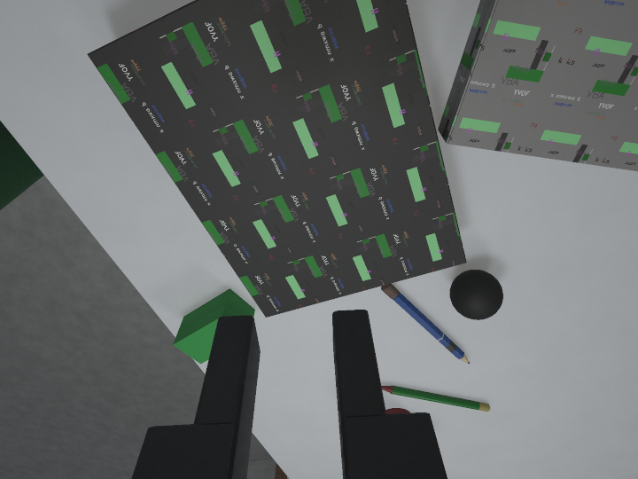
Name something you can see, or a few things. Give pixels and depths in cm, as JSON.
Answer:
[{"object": "block", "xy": [205, 324], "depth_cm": 35.3}, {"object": "ball", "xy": [476, 294], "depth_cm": 32.2}, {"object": "box", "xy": [295, 140], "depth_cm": 24.6}, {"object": "pencil", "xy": [424, 321], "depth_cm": 38.0}, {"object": "pen", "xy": [437, 397], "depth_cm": 45.8}]

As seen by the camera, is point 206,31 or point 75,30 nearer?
point 206,31

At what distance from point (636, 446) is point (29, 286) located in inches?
74.53

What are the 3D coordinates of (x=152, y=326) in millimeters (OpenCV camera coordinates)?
(-713, 374, 1711)

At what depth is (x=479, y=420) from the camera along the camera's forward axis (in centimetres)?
49.8

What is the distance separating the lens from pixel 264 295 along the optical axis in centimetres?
32.4

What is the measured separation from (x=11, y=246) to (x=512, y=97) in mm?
1747

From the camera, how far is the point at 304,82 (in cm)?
22.5

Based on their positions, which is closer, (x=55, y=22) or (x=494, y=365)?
(x=55, y=22)

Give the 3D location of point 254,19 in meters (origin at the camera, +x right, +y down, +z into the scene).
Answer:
(-0.033, -0.114, 0.207)

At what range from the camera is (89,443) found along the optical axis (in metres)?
2.306

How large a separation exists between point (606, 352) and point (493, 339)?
0.408ft

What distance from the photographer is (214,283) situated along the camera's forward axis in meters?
0.368

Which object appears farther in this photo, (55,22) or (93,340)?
(93,340)

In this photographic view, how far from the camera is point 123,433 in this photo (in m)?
2.236

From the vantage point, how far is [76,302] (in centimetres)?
163.2

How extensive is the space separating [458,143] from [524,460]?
51.4 cm

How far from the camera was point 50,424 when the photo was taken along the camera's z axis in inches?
86.29
